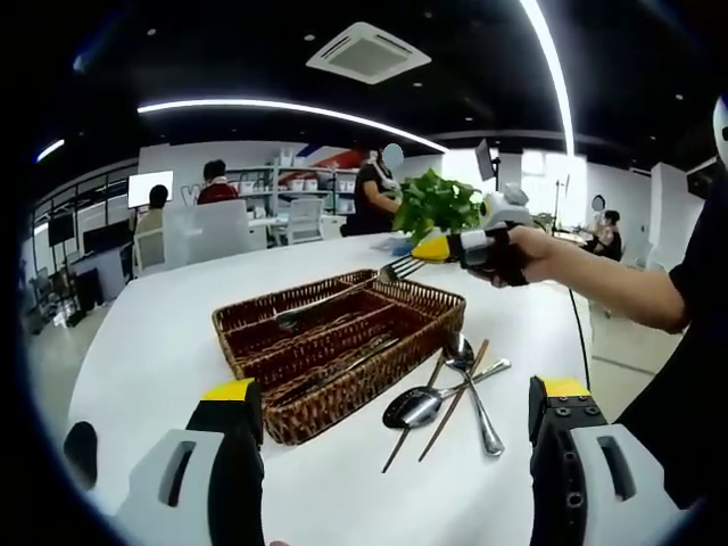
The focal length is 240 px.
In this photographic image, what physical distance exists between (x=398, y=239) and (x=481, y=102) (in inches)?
127.18

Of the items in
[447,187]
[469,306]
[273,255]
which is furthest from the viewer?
[273,255]

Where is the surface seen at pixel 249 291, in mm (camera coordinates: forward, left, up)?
(515, 329, -30)

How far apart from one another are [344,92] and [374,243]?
2.867 m

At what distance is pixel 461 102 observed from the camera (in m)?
2.767

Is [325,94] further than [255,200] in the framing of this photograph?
No

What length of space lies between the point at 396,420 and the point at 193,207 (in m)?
1.122

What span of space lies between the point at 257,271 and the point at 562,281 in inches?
30.00

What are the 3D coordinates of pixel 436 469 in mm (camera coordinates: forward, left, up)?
(158, -44, -165)

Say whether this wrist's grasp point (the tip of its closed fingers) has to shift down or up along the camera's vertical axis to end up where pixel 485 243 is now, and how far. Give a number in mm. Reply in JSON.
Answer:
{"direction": "up", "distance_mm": 96}

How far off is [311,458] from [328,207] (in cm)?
419.8

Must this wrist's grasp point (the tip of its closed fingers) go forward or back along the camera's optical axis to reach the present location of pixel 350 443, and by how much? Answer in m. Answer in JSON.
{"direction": "forward", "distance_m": 0.061}

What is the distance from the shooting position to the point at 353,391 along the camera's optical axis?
0.217m

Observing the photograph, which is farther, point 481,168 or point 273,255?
point 481,168

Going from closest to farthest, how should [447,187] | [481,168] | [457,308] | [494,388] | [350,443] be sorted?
1. [350,443]
2. [494,388]
3. [457,308]
4. [447,187]
5. [481,168]

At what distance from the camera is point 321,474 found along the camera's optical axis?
147 millimetres

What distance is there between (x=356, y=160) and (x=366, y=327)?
4819 millimetres

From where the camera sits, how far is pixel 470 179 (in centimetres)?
443.8

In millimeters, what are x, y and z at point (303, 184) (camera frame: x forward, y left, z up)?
(3759, 1426, 1637)

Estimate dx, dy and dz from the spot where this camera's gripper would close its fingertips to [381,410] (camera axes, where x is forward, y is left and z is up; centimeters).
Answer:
(10.5, 0.2, -8.8)

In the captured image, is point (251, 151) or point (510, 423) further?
point (251, 151)

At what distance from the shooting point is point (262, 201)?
349.0 cm

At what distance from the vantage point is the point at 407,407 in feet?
0.733

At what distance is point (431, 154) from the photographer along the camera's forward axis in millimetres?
4876

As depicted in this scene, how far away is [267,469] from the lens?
0.462 ft

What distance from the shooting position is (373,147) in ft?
14.818

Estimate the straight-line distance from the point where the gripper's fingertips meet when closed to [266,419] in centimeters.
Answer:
12.2
